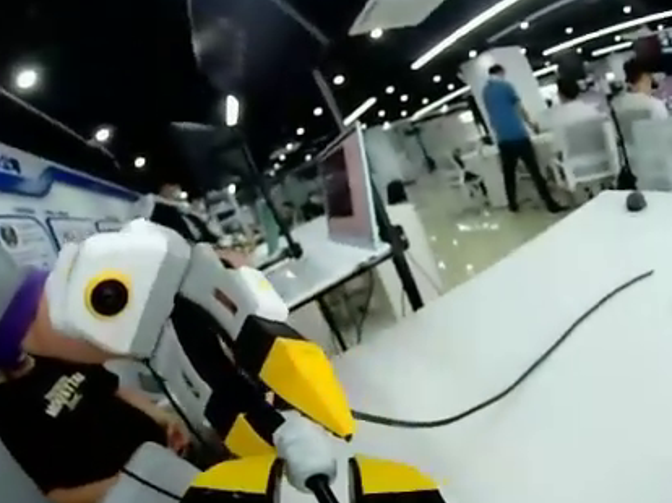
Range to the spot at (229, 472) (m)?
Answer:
0.078 m.
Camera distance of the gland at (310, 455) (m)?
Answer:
0.106 m.
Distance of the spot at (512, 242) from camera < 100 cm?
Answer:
No.
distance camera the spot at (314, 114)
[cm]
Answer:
519.0 cm.
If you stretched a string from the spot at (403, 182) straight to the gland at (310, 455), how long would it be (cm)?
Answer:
588.4 cm.
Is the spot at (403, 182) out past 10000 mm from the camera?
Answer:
No.
